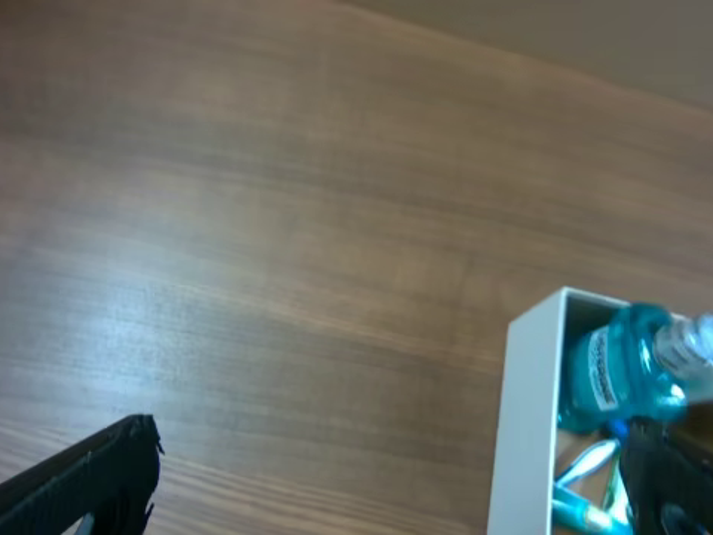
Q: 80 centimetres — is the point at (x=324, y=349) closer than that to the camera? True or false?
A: true
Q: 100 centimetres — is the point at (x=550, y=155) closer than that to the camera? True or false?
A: true
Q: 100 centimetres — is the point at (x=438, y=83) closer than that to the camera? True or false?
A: true
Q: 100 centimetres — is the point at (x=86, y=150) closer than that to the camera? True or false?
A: true
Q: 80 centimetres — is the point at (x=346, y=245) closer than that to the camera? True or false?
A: true
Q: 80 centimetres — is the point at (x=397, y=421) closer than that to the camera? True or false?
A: true
